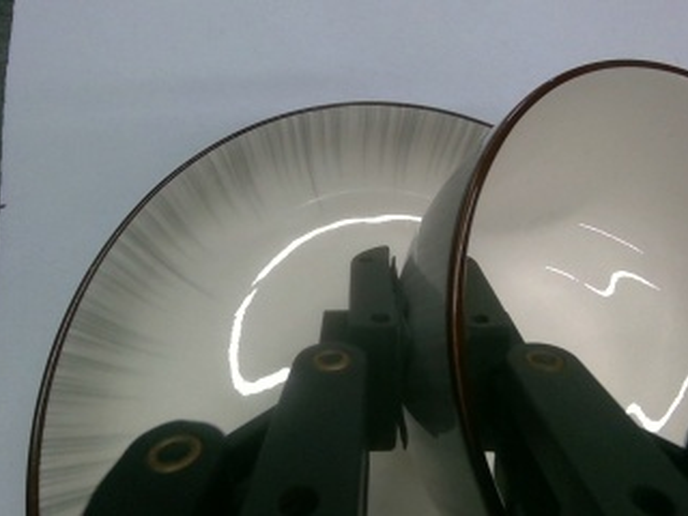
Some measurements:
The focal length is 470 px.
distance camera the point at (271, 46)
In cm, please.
19.5
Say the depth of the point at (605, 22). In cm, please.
25.0
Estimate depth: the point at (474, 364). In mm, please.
74
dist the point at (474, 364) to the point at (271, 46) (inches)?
6.6
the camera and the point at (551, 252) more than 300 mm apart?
no
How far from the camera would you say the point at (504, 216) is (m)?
0.149
